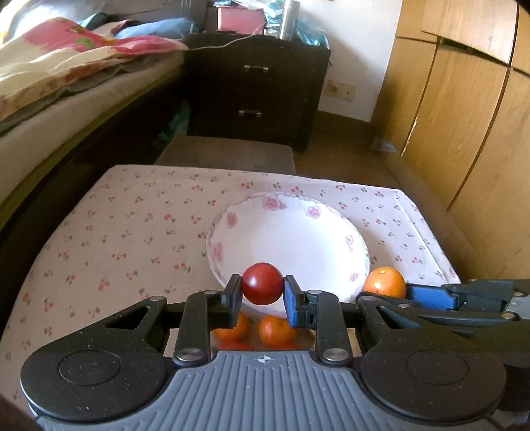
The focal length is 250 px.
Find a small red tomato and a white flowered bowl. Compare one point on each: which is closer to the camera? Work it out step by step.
Small red tomato: pixel (262, 283), depth: about 14.0 cm
White flowered bowl: pixel (288, 239), depth: about 31.4 cm
Compare the depths: 14.0 < 31.4
Answer: small red tomato
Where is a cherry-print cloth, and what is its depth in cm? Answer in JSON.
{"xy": [116, 239], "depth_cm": 27.3}
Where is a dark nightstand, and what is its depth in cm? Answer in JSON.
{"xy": [258, 90], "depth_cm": 88.8}
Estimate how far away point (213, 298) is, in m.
0.109
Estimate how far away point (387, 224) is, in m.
0.374
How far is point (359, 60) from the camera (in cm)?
108.8
